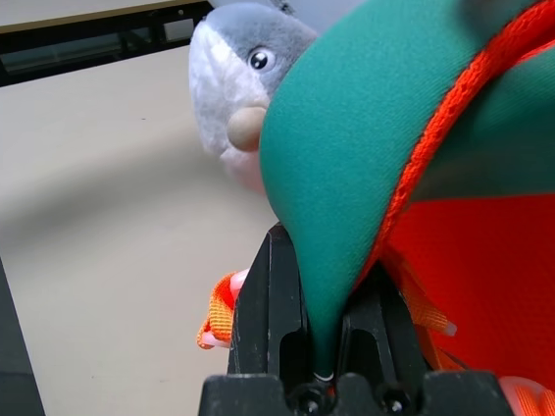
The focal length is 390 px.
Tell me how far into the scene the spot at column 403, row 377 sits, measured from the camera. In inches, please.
About 2.7 inches
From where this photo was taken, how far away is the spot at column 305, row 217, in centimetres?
About 8.3 centimetres
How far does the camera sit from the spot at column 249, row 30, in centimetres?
About 12.8 centimetres
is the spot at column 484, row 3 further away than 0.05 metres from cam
Yes
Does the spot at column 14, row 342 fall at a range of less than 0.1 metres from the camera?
No
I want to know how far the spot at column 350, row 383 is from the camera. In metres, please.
About 0.062 metres
